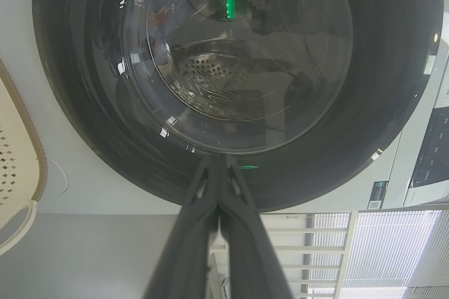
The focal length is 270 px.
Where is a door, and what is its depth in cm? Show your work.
Location: (385, 86)
Edges: (44, 67), (423, 67)
Size in pixels = 423 - 44 = 379 px
Real size ~ 47.0 cm
Distance = focal length * real size / size in pixels = 270 * 47.0 / 379 = 33.5 cm
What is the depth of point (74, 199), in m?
0.523
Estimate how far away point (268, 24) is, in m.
0.348
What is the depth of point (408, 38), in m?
0.298
